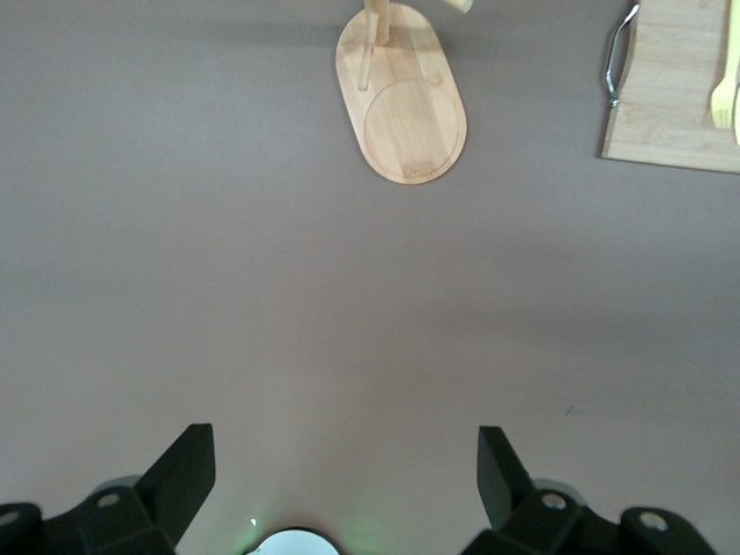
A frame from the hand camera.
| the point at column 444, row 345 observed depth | 638mm |
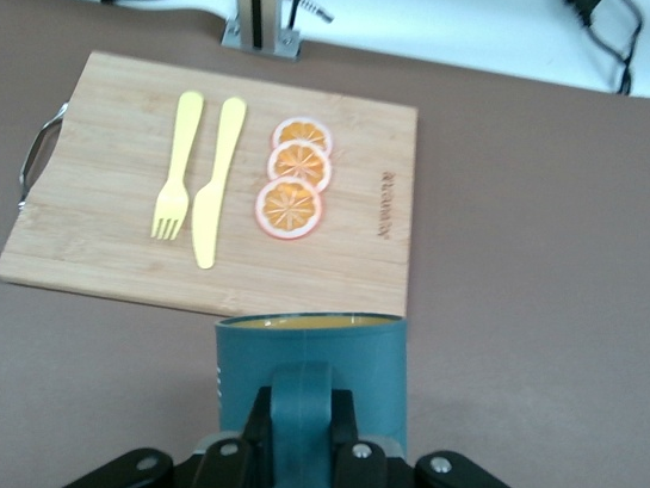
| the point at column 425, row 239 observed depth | 429mm |
